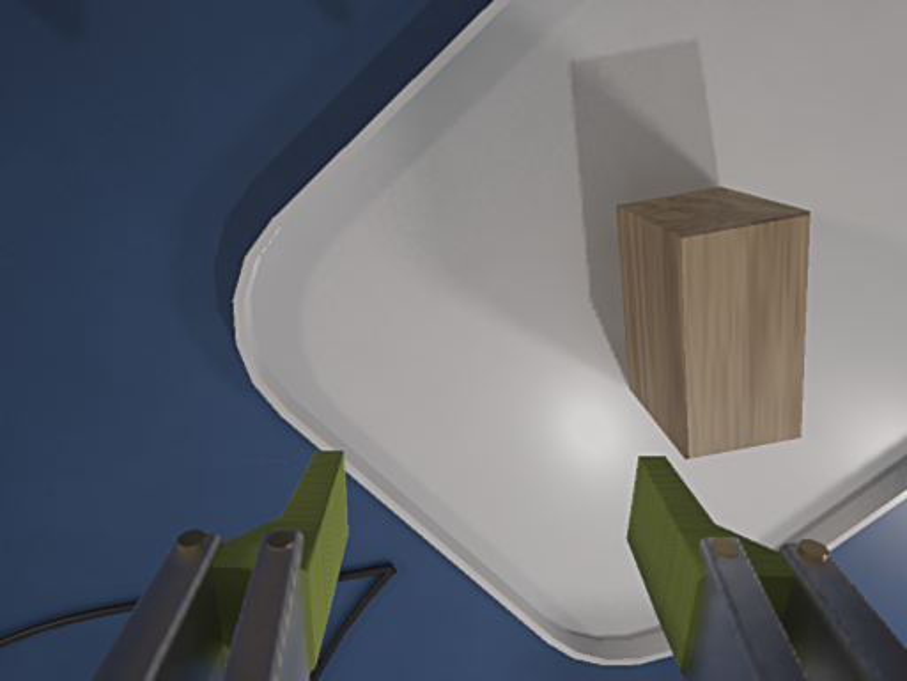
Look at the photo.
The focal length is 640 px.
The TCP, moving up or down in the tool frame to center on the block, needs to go 1.7 cm up.
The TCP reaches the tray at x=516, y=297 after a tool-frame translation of 1.8 cm right, 0.6 cm up and 13.2 cm forward.
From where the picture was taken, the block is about 21.0 cm away.
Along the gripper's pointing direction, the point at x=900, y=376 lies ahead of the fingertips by 14.6 cm.
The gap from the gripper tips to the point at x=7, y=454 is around 24.0 cm.
